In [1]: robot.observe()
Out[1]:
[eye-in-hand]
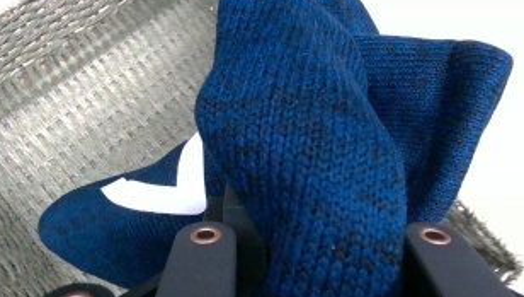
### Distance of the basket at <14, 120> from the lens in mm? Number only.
339

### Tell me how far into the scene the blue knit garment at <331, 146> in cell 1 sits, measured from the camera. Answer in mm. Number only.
79

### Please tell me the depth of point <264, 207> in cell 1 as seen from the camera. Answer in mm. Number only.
78

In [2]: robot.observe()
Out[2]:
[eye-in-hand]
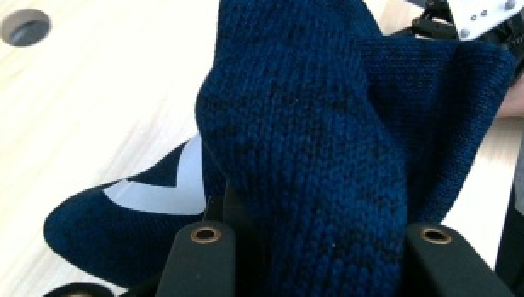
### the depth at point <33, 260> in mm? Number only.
298

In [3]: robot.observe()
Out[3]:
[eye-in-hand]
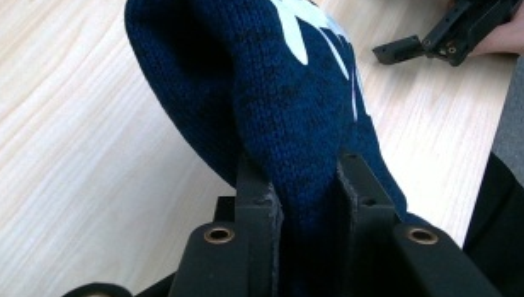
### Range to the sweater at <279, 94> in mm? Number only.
89

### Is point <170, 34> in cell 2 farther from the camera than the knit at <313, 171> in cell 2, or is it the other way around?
point <170, 34> in cell 2

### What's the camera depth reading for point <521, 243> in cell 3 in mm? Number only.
406

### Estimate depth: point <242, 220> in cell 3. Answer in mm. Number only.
78

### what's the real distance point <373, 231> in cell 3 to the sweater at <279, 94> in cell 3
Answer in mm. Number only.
38

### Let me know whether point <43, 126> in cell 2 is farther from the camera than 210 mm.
yes

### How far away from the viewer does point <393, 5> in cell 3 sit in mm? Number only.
382

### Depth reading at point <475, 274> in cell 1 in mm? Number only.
62

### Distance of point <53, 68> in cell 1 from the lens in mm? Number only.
353

